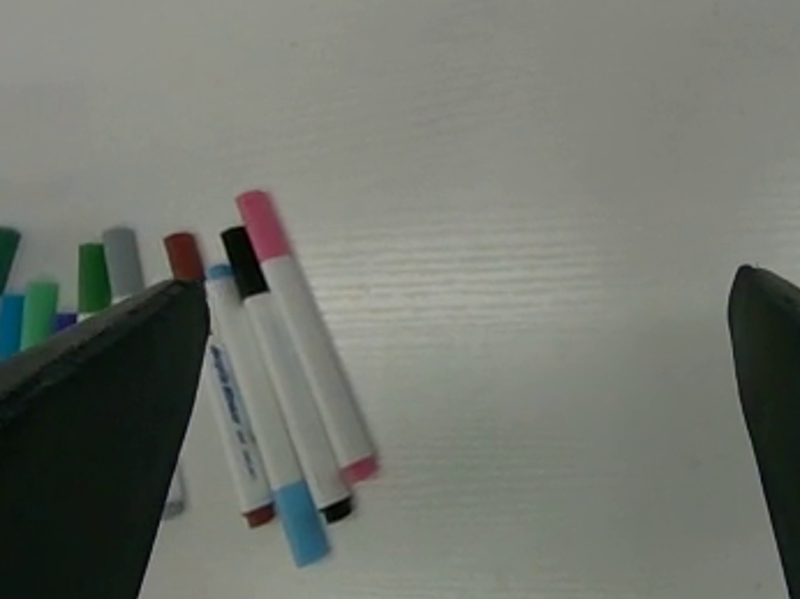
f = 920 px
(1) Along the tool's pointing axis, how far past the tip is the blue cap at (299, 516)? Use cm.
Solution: 4.3 cm
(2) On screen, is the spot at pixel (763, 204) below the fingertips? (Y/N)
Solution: N
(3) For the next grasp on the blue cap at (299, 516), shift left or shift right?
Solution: Left
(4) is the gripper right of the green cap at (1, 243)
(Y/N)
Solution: Y
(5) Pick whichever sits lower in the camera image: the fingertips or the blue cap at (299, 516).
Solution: The blue cap at (299, 516)
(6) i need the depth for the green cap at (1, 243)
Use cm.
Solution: 40.6 cm
